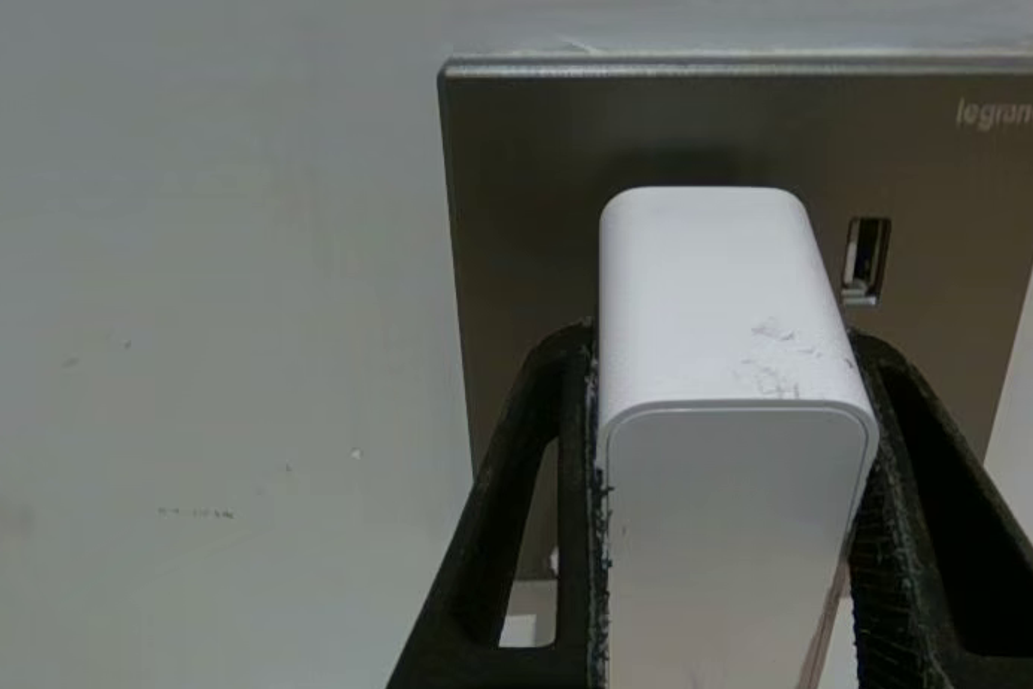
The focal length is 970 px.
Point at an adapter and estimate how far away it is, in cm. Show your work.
Pixel: (729, 448)
Endpoints: (598, 453), (875, 453)
Apparent size = 875 - 598 = 277 px
True size ≈ 3.2 cm
Depth = focal length × true size / apparent size = 970 × 3.2 / 277 = 11.2 cm
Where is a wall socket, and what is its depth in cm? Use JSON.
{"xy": [512, 148], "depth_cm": 13.6}
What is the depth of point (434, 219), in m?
0.148
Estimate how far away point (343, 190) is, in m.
0.145
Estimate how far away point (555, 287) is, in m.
0.148
